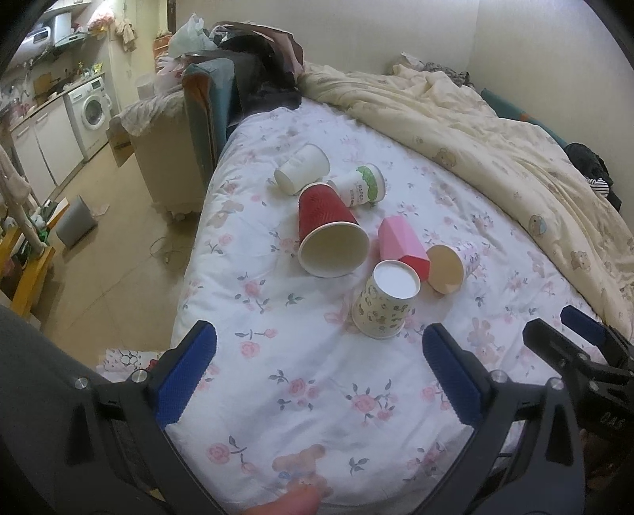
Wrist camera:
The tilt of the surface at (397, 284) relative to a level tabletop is 6°.
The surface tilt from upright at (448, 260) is 4°.
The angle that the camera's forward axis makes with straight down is 40°.
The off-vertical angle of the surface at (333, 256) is 12°.
